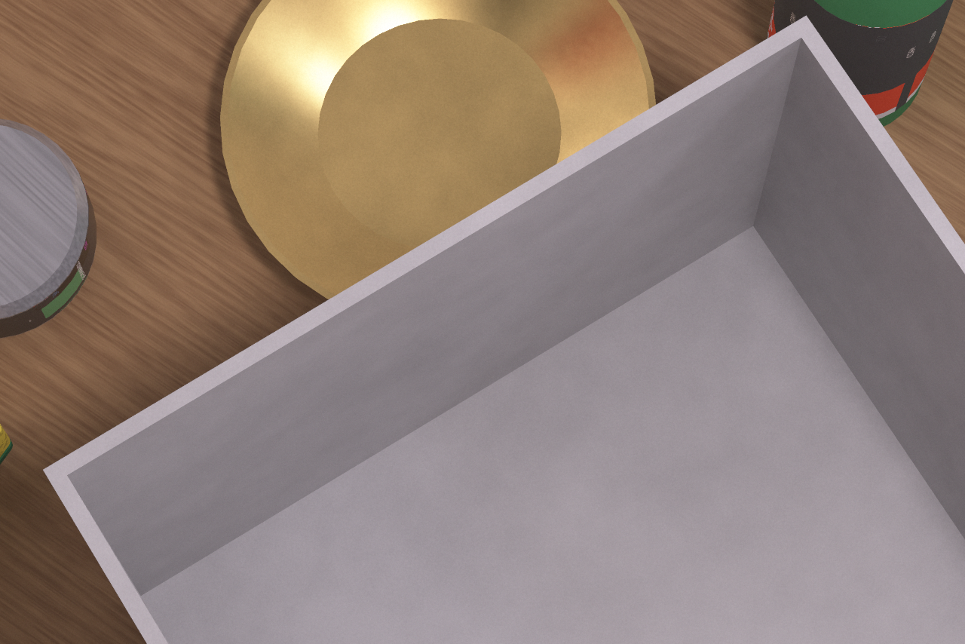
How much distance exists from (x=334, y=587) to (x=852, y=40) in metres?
0.294

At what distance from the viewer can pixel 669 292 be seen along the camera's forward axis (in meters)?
1.275

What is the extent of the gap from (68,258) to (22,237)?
0.067 ft

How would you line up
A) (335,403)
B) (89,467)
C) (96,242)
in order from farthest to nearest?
(96,242)
(335,403)
(89,467)

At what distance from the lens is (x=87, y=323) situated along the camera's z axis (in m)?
1.277

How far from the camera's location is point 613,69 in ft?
4.218

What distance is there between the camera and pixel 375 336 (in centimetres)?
110.1

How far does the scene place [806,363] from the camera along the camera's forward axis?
126.7 cm

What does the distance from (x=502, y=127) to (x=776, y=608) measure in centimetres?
22.7

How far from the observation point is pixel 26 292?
1.244 meters

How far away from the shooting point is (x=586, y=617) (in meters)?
1.240

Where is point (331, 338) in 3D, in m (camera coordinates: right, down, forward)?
(-0.051, 0.006, 1.071)

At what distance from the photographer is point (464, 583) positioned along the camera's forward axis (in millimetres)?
1244

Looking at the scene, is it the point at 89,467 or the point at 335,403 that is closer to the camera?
the point at 89,467

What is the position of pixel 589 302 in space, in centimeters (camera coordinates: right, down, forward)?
(4.2, -0.8, 123.8)

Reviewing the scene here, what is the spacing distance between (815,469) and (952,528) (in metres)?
0.059

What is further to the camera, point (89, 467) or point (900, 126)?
point (900, 126)

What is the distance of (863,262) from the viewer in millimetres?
1159

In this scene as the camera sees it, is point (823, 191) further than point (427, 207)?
No

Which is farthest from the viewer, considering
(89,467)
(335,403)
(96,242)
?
(96,242)

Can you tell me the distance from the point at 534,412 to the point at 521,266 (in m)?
0.144

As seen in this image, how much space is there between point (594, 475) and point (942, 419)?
0.150m

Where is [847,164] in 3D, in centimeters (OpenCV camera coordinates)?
(12.8, -5.5, 110.7)
